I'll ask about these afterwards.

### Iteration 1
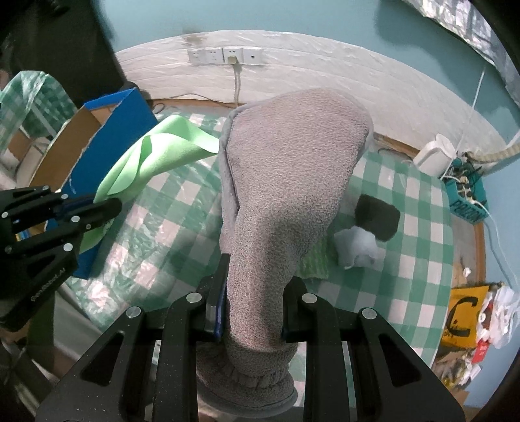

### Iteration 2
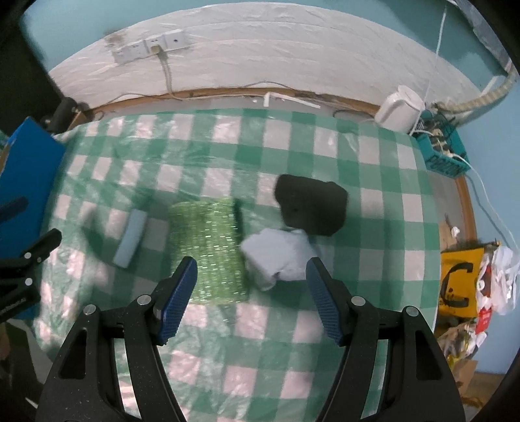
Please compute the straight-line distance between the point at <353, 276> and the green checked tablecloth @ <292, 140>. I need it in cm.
16.6
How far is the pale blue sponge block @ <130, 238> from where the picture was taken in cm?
19.4
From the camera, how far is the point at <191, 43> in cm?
49.8
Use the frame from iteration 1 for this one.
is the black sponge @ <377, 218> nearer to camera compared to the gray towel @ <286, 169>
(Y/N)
N
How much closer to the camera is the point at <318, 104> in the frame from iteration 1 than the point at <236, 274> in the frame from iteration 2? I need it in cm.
8.9
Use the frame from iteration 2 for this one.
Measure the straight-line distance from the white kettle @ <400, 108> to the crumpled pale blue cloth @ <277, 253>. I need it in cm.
65.9
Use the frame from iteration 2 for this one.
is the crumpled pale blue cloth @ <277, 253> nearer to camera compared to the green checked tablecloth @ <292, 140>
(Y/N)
Y
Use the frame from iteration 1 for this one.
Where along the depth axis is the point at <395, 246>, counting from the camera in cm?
24.4
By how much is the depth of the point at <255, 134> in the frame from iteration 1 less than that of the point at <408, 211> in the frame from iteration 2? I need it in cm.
7.0
